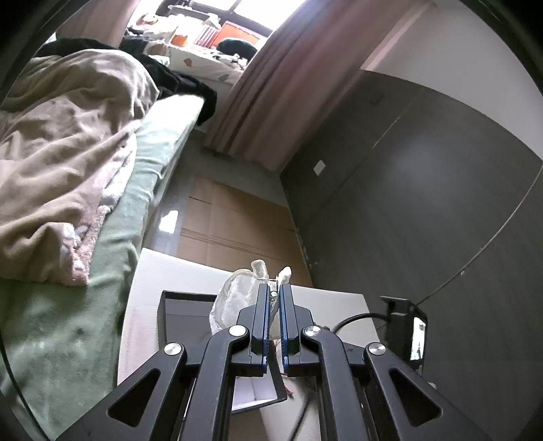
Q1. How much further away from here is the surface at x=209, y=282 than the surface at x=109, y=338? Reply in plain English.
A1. The surface at x=209, y=282 is 112 mm farther back.

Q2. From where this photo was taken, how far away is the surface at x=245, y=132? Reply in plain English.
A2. Maybe 1353 mm.

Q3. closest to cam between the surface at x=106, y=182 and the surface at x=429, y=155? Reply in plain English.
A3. Pretty sure it's the surface at x=106, y=182.

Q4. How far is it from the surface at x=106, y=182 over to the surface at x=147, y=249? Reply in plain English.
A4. Just about 135 mm.

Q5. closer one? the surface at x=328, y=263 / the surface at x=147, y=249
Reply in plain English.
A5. The surface at x=147, y=249 sits closer.

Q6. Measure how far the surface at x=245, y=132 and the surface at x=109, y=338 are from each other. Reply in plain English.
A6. 1470 mm

